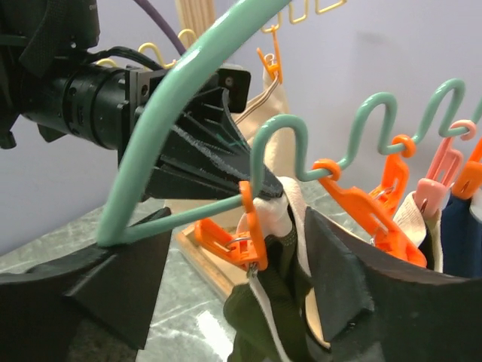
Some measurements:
Measured at the fingertips, my distance to the pink clip at x=432, y=188 is 145 mm.
The gap from the gripper tips to the end orange clip at x=273, y=65 is around 326 mm.
